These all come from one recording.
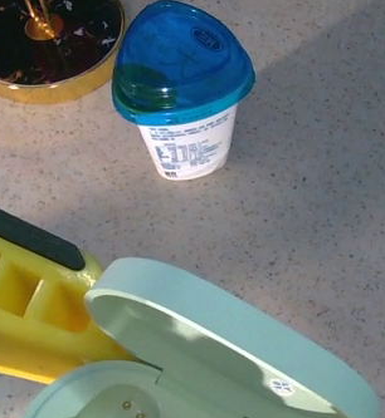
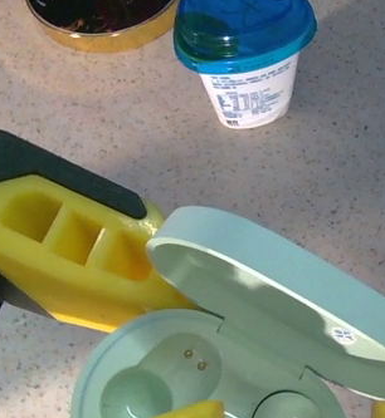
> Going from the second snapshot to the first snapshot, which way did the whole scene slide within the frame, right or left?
left
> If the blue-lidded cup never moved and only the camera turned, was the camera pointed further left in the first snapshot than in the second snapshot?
no
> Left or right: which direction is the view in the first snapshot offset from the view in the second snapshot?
right
